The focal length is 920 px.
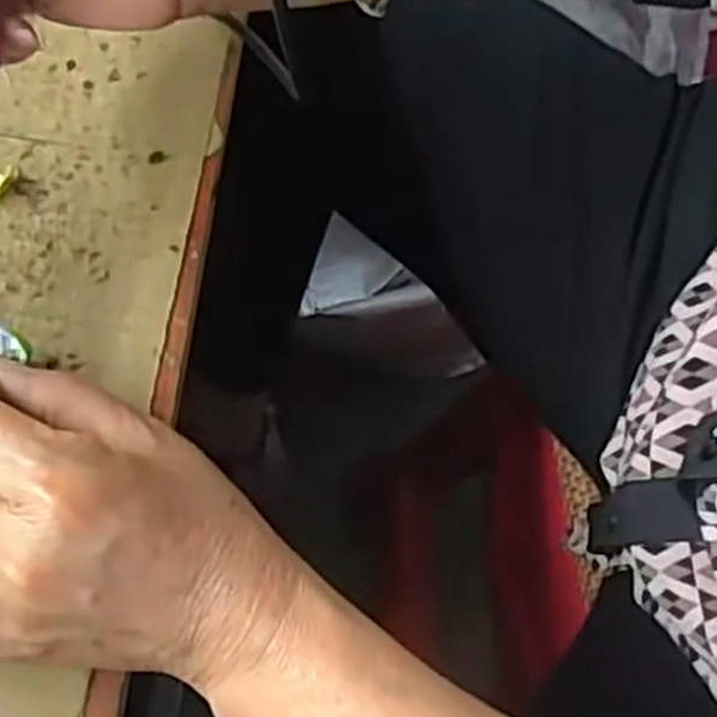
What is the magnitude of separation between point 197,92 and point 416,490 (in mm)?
534

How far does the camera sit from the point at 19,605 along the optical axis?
0.24 metres

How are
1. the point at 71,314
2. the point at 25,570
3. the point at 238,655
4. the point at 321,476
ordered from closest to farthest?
the point at 25,570 → the point at 238,655 → the point at 71,314 → the point at 321,476

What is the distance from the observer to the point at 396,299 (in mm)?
786

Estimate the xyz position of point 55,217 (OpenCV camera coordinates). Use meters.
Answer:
(-0.117, -0.055, 0.347)

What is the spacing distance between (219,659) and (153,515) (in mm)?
51

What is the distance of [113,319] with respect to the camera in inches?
13.05

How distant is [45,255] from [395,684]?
0.658ft

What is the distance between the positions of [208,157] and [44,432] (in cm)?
16.1

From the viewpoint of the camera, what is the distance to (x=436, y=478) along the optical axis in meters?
0.84

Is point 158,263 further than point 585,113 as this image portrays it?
No

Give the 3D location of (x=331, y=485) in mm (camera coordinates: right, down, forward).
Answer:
(-29, 130, 934)

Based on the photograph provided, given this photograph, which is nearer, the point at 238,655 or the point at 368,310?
the point at 238,655

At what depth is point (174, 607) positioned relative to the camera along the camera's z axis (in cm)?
25.4

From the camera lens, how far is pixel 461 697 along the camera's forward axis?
27.7 cm

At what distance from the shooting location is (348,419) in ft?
3.32

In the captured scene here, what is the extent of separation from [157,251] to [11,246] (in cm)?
5.6

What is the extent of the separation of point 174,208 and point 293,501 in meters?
0.59

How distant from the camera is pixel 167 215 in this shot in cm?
35.3

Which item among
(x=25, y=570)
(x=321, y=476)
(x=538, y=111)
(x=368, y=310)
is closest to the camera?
(x=25, y=570)

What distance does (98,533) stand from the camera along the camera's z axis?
9.30 inches

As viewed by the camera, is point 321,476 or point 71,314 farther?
point 321,476

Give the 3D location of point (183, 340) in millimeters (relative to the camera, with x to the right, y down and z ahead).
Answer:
(-65, -6, 336)
